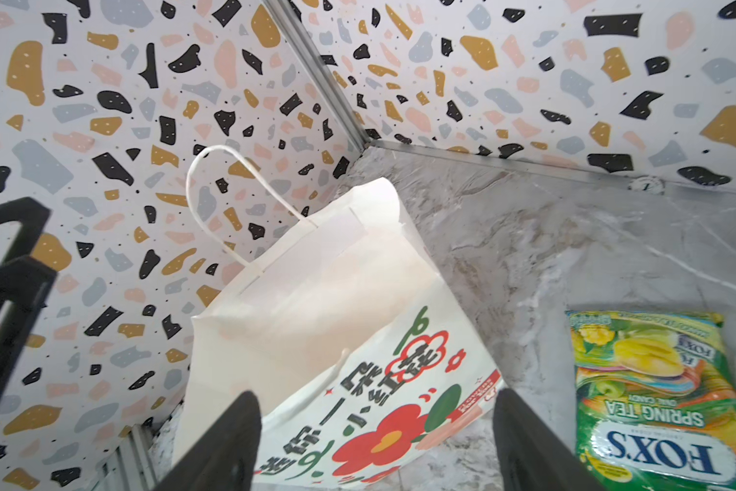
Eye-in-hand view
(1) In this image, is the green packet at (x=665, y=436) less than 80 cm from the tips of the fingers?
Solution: Yes.
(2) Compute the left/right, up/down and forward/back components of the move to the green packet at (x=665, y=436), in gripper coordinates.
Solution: Right 26.0 cm, then down 20.4 cm, then forward 11.5 cm.
